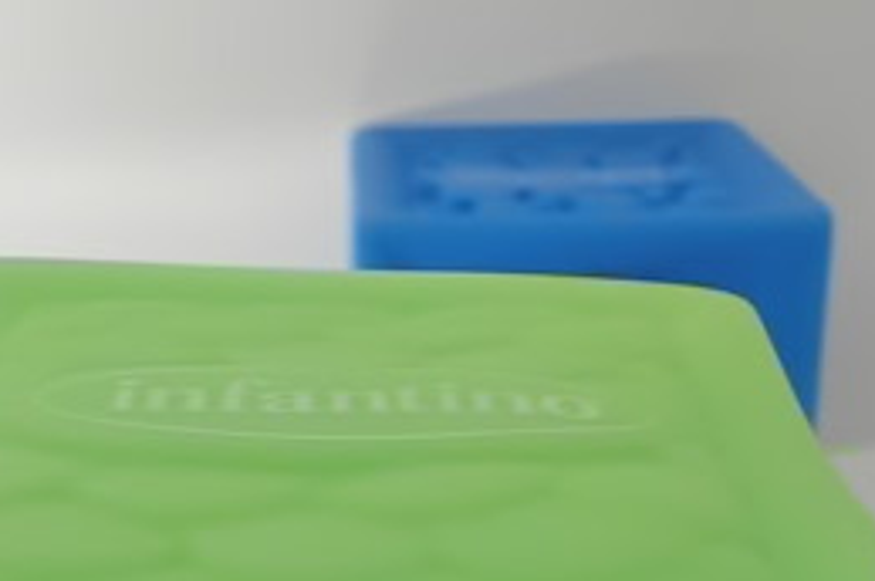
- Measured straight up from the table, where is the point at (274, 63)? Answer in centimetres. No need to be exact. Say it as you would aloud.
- zero centimetres
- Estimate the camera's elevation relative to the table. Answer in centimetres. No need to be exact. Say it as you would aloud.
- twenty-four centimetres
